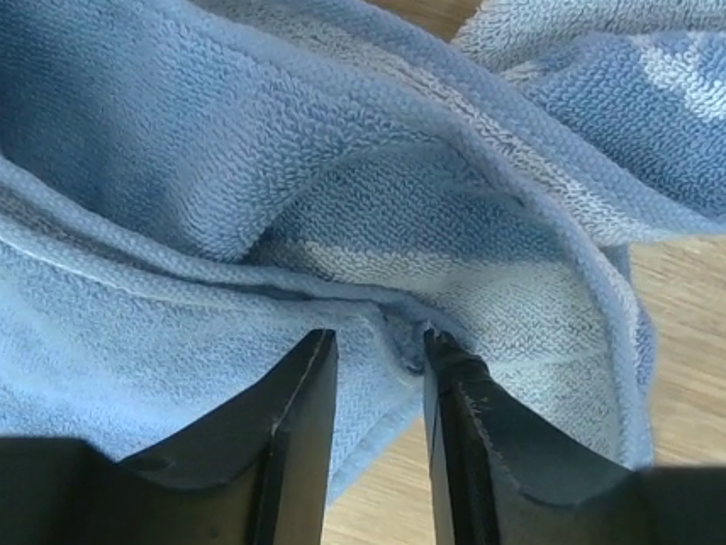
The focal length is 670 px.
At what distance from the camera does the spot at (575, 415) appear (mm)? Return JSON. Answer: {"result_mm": 158}
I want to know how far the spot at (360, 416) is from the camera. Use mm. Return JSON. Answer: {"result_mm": 176}
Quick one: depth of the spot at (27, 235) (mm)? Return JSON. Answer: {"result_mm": 126}
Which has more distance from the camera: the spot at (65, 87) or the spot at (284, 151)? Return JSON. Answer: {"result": "spot at (65, 87)"}
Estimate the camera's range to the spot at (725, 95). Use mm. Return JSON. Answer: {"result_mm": 127}
